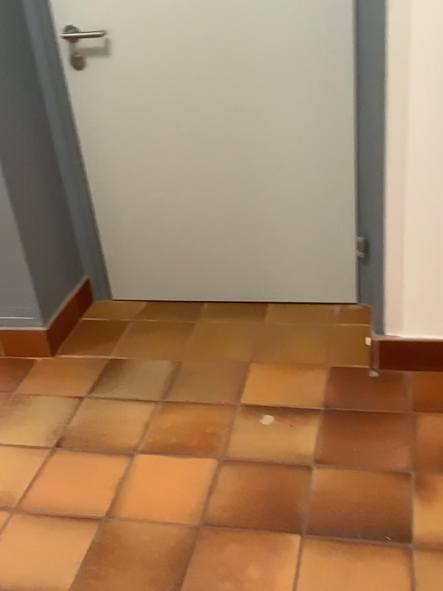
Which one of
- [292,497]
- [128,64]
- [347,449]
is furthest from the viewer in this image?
[128,64]

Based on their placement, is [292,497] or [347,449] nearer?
[292,497]

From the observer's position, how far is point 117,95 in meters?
2.50

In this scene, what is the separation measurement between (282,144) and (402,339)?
759 mm

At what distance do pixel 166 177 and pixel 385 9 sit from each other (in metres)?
1.03

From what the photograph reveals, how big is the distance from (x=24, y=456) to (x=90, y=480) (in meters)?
0.24

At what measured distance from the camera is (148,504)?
6.21ft

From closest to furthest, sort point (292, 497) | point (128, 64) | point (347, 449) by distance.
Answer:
point (292, 497)
point (347, 449)
point (128, 64)

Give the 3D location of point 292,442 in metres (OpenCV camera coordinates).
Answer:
(0.20, 0.41, 2.05)

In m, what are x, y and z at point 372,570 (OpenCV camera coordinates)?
(0.34, 0.62, 1.63)

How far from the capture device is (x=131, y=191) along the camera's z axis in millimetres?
2665

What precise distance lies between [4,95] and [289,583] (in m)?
1.65

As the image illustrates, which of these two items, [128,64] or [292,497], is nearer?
[292,497]

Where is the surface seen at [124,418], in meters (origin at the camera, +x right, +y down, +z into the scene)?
(-0.29, 0.38, 2.23)

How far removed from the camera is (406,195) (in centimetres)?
204

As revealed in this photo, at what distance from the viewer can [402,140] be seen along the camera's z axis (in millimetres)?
1955

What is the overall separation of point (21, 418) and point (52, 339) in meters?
0.42

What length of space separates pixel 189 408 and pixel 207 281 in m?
0.67

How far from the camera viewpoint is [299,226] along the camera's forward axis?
2.58 meters

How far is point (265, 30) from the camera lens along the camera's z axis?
2283 millimetres

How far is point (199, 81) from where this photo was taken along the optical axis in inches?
94.9

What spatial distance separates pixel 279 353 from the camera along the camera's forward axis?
96.4 inches
